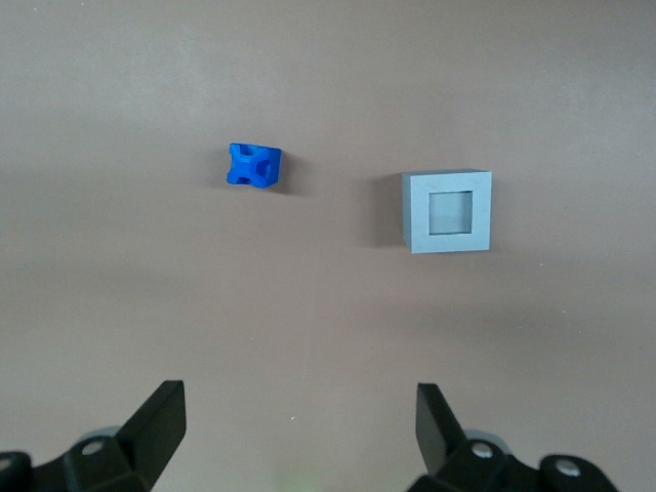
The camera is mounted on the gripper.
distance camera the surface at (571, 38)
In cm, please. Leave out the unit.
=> 47.6
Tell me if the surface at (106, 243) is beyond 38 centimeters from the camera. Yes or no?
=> yes
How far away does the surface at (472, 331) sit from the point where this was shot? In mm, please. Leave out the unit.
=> 568
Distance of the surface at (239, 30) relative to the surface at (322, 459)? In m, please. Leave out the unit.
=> 0.631
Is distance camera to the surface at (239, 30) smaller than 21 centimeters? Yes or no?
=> no
